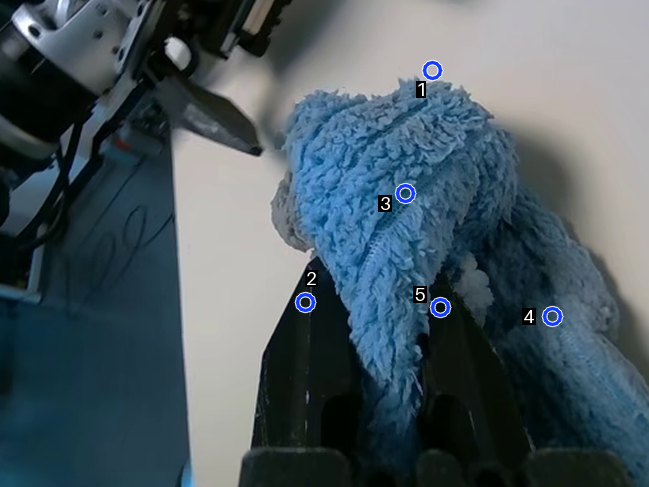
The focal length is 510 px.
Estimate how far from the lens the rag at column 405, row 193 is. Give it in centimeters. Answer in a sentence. The depth of the rag at column 405, row 193 is 9.3 cm.
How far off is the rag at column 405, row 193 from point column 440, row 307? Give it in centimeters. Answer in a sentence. The Euclidean distance from point column 440, row 307 to the rag at column 405, row 193 measures 2.2 cm.
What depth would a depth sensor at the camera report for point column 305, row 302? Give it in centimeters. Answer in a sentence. Relative to the camera, point column 305, row 302 sits at a depth of 9.4 cm.
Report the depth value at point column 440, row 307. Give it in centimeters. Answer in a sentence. Looking through the camera, point column 440, row 307 is about 9.3 cm away.
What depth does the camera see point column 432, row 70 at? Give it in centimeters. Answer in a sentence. The photo places point column 432, row 70 at a depth of 18.5 cm.
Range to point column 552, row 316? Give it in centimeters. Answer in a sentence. Point column 552, row 316 sits 10.3 cm from the camera.
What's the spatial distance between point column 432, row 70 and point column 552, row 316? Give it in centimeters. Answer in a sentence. The segment joining point column 432, row 70 and point column 552, row 316 has a length of 11.5 cm.
